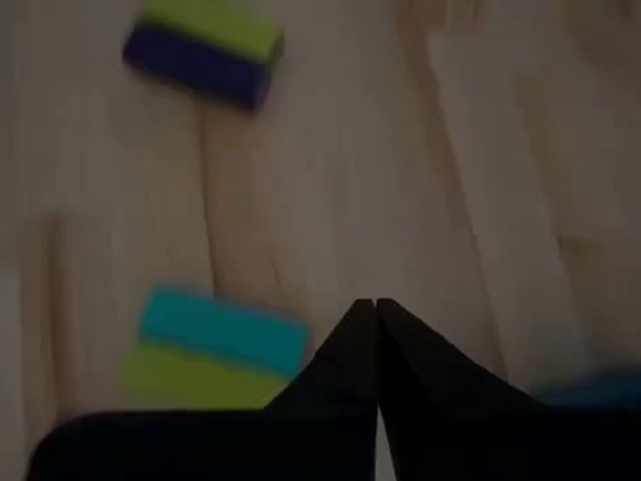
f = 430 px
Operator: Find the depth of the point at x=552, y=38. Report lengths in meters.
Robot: 0.256 m
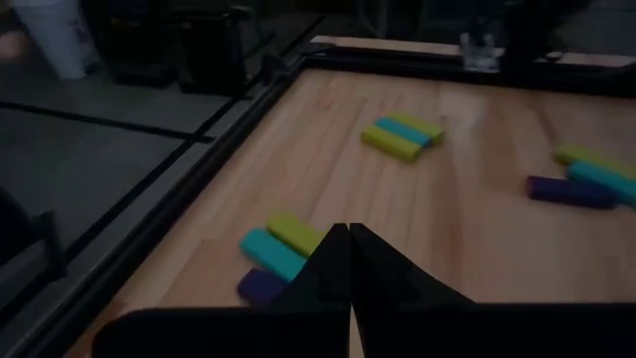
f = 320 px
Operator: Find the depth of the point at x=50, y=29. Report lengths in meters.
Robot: 2.451 m
